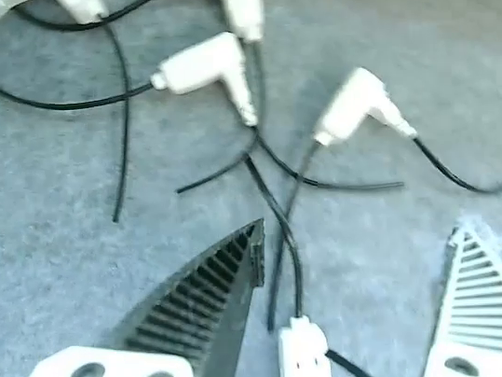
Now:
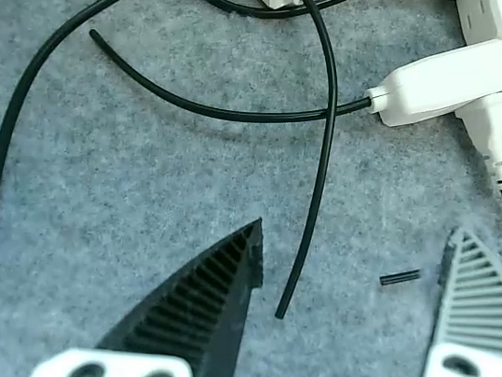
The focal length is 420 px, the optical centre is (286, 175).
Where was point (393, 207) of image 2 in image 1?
[183, 146]
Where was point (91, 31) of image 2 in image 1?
out of view
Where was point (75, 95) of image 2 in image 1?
out of view
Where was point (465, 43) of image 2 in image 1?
[228, 26]
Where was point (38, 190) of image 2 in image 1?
out of view
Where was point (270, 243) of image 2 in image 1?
[107, 181]
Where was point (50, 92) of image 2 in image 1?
out of view
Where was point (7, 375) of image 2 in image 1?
out of view
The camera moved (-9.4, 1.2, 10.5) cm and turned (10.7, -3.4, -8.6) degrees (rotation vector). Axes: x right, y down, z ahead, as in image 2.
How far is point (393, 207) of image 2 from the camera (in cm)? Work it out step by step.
Same point in image 1: (183, 146)
Lens distortion: small
With the camera's turn undone = (183, 146) rotated by (-10.7, 3.4, 8.6) degrees = (208, 211)
Disparity in x = 208 - 393 = -185 px
Pixels from centre = 208 - 286 = -78 px
Depth = (focal length * move right - pixels from centre * move ahead) / disparity = (420 * (-9.4) - (-78) * 10.5) / (-185) = (-3948 - (-819)) / (-185) = -3129 / (-185) = 16.9 cm
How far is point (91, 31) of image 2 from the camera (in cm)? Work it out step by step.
Same point in image 1: out of view, so can't triangulate
Depth by eye ≈ 17.5 cm
